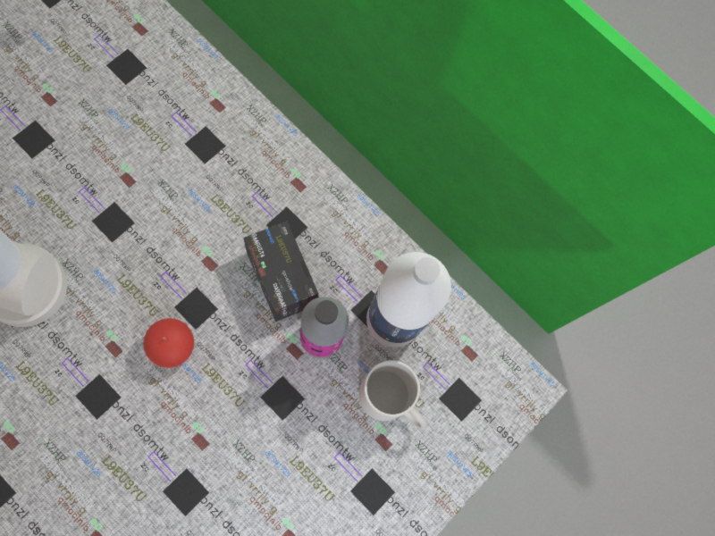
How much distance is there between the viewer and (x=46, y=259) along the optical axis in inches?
42.51

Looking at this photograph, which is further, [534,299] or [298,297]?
[534,299]

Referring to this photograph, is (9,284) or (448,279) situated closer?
(448,279)

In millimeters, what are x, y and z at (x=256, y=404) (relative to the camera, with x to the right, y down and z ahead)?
(-152, 206, 1150)

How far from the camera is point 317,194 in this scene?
1.243m

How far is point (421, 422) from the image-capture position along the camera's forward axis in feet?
3.540

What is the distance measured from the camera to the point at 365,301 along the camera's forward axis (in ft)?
3.949

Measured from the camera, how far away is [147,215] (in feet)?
3.973

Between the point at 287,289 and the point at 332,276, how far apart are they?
116 millimetres

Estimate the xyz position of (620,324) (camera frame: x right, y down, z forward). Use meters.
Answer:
(0.713, 0.154, 2.066)

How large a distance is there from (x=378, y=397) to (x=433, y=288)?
29.7cm

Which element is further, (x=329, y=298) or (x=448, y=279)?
(x=329, y=298)

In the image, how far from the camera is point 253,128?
126.4 centimetres

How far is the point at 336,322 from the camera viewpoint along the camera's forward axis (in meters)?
1.017

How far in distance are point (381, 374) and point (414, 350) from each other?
0.065m

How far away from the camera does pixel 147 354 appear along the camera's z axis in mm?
1107

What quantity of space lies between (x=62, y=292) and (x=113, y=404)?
18.5 centimetres

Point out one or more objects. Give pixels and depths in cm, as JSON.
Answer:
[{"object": "box", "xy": [281, 270], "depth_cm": 112.1}, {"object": "bottle", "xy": [407, 298], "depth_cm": 94.2}, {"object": "mug", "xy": [391, 393], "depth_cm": 116.6}]
